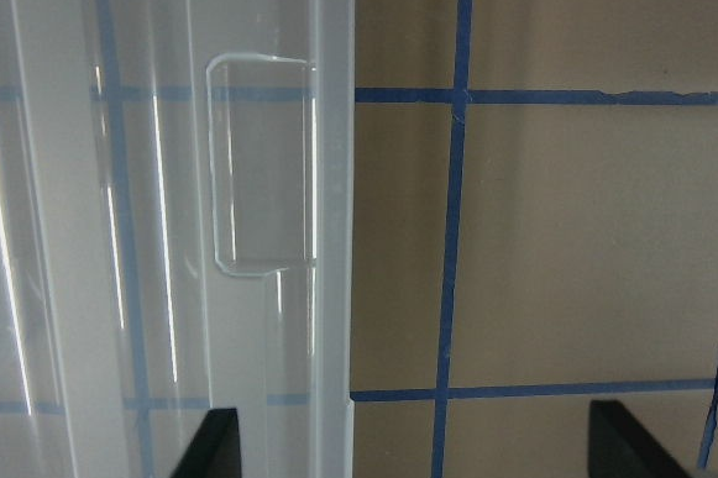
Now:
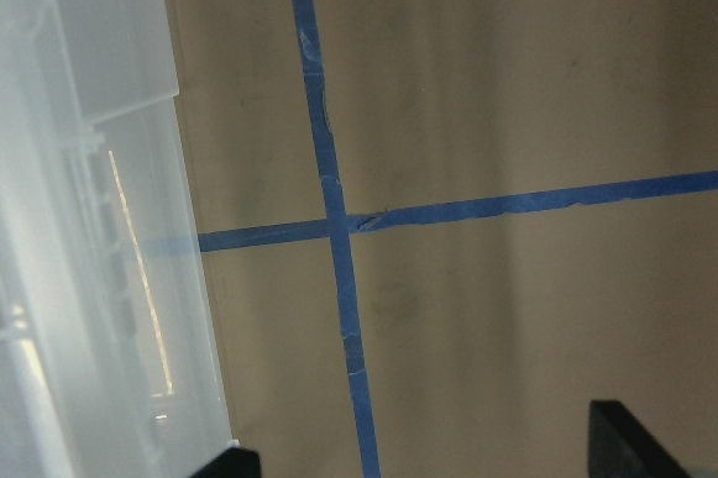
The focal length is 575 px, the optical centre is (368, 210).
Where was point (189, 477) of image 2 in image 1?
on the gripper
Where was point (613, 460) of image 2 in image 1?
on the gripper
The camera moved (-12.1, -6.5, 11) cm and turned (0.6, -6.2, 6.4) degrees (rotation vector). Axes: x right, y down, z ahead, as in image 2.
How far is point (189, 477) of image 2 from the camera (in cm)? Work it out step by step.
Match in image 1: it moves with the camera, so can't triangulate
Estimated depth ≈ 11.3 cm
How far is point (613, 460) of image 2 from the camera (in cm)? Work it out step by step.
Match in image 1: it moves with the camera, so can't triangulate
Estimated depth ≈ 13.0 cm
